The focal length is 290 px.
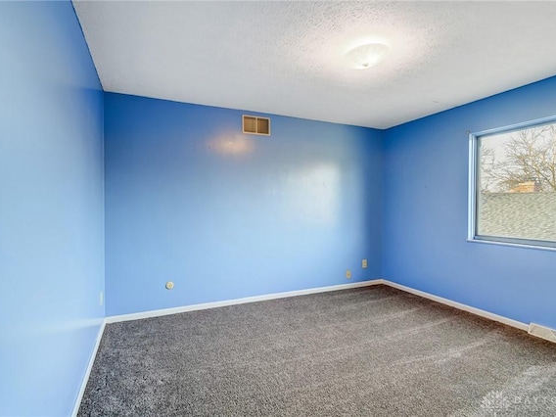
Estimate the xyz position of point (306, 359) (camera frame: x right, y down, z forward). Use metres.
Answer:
(0.23, 1.21, 2.31)

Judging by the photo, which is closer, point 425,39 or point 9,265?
point 9,265

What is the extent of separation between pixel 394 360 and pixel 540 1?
102 inches

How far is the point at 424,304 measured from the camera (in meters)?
3.60

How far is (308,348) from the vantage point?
2.49 meters

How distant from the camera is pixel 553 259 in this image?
8.72 feet

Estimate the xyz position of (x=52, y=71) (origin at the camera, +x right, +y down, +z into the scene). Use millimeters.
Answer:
(-1051, -636, 1335)

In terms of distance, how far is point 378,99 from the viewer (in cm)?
328

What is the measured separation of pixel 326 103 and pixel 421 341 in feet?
8.79

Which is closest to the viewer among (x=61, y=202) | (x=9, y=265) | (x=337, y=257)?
(x=9, y=265)

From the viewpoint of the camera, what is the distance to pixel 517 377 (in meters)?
2.08

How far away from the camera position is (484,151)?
336 centimetres

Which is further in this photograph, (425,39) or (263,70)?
(263,70)

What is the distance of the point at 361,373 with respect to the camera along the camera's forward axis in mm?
2126

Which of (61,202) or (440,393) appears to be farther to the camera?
(440,393)

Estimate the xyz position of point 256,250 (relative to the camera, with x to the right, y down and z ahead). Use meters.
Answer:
(-0.28, 0.54, 3.75)

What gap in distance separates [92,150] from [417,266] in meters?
4.07

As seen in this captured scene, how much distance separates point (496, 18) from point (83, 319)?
340cm

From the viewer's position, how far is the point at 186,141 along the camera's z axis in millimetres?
3355

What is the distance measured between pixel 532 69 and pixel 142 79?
3525mm

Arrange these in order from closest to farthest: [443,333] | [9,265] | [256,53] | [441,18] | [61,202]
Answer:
[9,265], [61,202], [441,18], [256,53], [443,333]

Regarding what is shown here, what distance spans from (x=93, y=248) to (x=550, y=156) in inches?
169

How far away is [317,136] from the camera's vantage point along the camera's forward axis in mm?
4133
